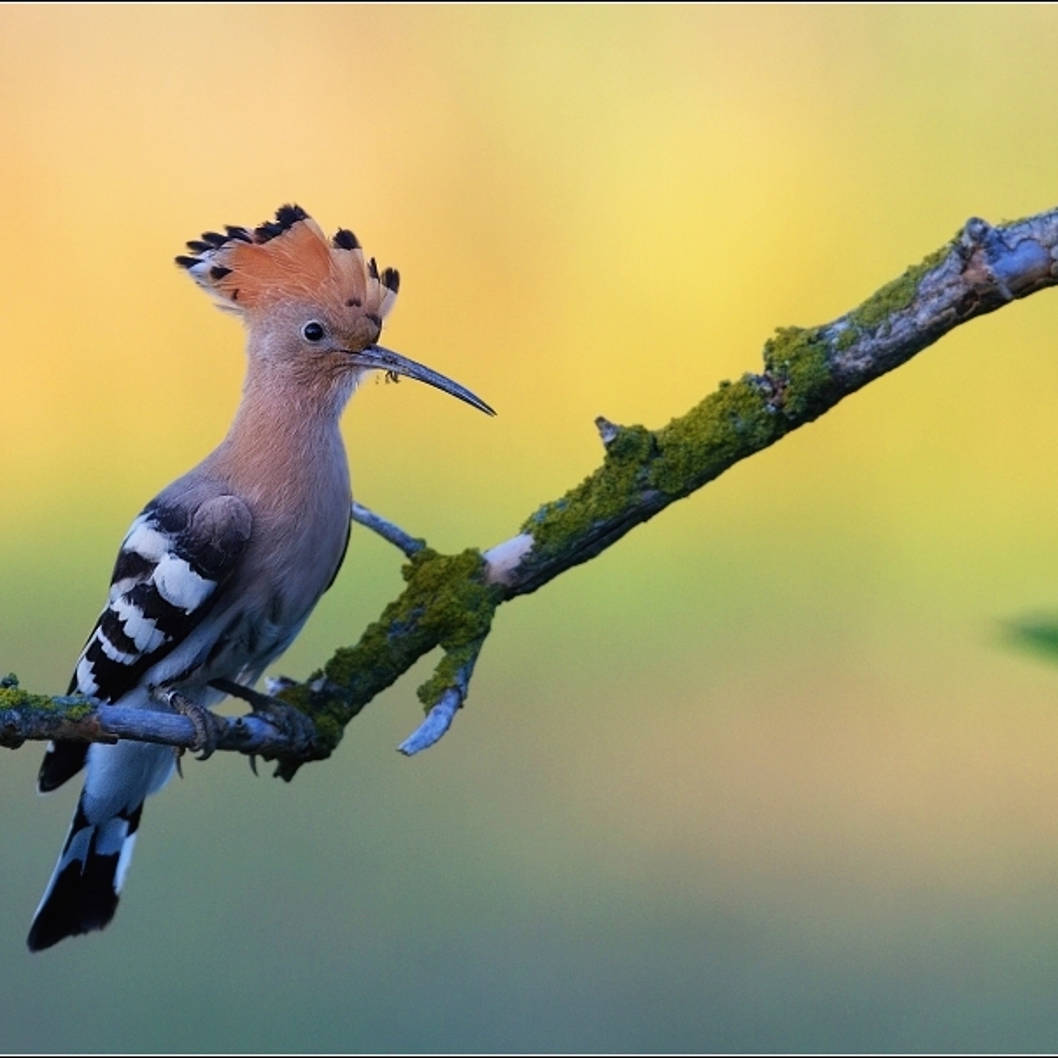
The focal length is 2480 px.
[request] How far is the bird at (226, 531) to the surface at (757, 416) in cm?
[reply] 18.4 cm
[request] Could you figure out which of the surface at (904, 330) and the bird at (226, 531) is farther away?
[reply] the bird at (226, 531)
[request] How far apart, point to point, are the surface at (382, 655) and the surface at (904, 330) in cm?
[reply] 19.7 cm
